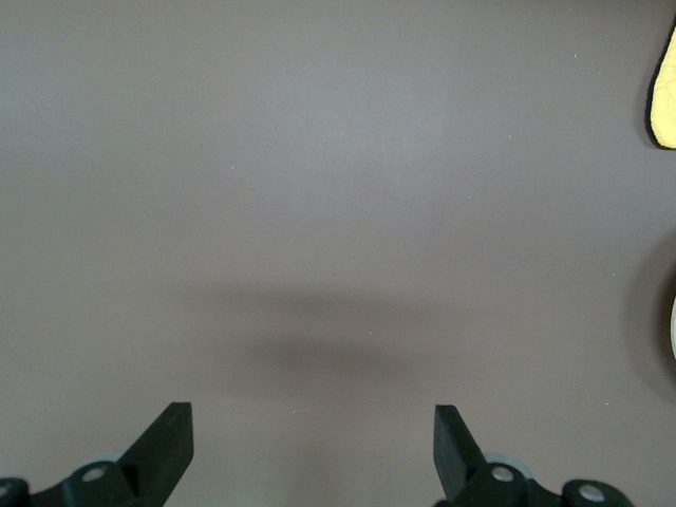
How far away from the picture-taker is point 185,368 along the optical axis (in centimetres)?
59.0

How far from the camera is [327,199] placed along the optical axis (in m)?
0.552

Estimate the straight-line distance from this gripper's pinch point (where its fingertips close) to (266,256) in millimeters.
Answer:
414

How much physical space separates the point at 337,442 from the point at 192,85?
1.770ft

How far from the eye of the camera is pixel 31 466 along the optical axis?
0.615m

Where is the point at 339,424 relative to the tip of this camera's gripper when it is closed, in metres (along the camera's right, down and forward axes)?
(0.008, 0.182, 0.435)

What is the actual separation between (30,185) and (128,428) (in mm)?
374

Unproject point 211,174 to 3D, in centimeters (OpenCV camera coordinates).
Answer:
(-17.4, -11.2, 55.0)

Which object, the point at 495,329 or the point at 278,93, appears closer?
the point at 278,93

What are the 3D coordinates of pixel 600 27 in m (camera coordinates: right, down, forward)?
(0.332, -0.295, 0.520)

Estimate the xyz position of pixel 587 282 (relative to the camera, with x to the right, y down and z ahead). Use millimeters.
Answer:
(344, 34, 567)

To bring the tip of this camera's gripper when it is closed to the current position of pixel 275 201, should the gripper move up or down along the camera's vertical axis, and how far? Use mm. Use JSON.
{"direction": "up", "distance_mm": 139}

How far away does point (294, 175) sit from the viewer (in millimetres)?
548

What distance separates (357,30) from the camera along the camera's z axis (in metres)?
0.524

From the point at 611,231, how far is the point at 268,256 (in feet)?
1.543

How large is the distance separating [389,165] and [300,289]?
0.208 m

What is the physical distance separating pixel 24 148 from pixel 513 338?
0.724 metres

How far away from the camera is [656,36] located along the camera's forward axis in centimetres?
52.1

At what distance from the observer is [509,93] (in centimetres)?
53.2

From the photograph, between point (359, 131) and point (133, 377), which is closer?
point (359, 131)

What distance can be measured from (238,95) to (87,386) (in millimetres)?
471

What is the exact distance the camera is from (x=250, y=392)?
593 millimetres

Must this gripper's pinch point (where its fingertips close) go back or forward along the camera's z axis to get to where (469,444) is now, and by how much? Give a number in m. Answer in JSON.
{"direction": "back", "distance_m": 0.044}

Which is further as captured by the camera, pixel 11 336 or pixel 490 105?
pixel 11 336

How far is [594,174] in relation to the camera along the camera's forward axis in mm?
546
